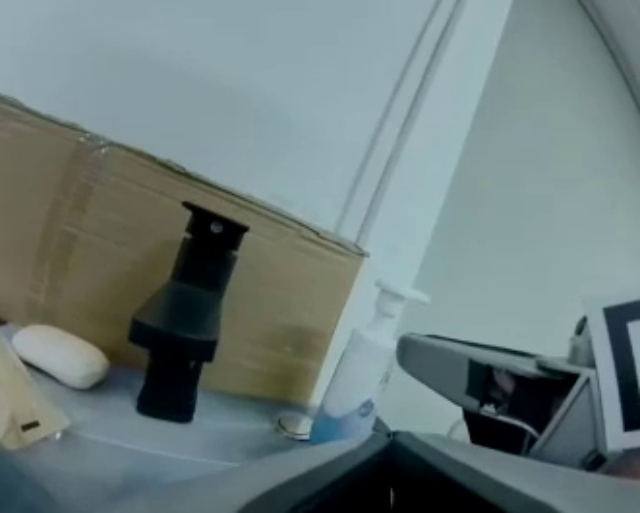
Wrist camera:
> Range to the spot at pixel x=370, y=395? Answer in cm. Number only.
22.7
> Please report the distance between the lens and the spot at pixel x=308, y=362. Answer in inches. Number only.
13.0
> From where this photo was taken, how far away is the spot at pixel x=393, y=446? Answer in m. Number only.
0.087
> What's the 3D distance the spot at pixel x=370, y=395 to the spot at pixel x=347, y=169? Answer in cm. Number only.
27.0
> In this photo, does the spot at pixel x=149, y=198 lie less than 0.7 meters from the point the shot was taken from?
Yes.
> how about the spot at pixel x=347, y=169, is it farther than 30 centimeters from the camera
Yes.
